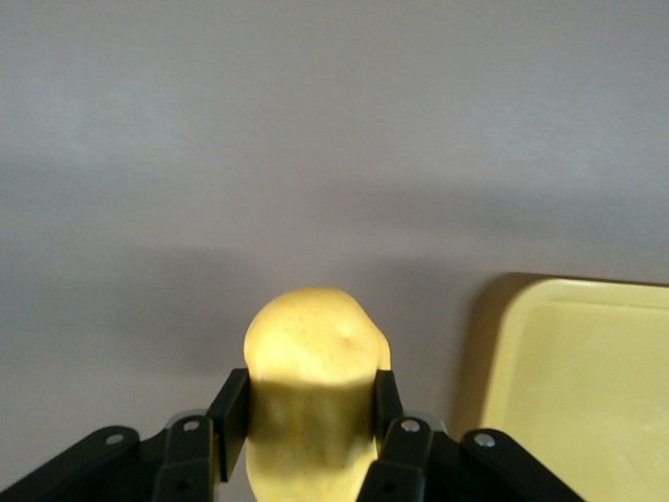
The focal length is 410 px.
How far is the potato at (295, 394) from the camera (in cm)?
14.6
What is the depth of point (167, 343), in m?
0.284
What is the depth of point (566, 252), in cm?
29.0
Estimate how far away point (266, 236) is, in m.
0.273
